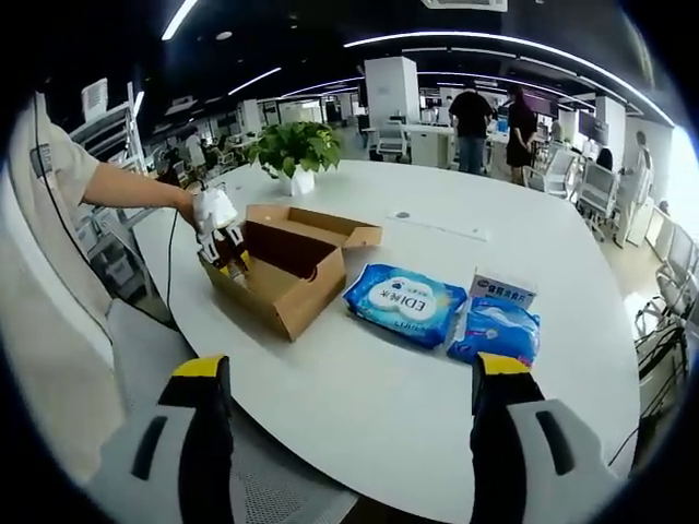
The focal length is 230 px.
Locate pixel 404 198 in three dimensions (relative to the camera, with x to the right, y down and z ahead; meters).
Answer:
(0.187, -0.205, 0.752)

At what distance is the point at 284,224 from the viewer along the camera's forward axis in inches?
23.34

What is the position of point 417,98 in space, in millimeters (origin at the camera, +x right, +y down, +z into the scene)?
(1693, -3980, 4559)

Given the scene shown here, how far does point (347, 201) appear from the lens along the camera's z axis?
30.34 inches

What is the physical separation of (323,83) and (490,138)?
4.82 metres

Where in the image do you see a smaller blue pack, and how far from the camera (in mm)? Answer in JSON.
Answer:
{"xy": [495, 328], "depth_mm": 248}

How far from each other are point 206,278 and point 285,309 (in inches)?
13.08

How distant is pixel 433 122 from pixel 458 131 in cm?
269.4

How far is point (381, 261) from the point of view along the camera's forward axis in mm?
484

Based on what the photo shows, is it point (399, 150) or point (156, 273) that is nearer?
point (156, 273)

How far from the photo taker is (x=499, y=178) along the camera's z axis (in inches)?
93.77

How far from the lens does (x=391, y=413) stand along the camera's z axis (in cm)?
23.5

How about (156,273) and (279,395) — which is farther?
(156,273)

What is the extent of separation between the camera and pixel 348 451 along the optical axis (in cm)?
19.9

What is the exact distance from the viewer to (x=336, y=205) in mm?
747

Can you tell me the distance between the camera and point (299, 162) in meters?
0.77

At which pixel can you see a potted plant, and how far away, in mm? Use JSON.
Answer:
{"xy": [296, 151], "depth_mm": 744}

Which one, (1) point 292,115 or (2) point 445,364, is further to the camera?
(1) point 292,115

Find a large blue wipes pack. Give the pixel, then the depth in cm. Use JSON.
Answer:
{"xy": [405, 302], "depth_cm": 33.8}

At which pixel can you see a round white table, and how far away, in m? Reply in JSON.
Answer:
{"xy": [437, 382], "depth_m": 0.259}

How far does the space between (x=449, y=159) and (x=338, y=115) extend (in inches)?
148.95
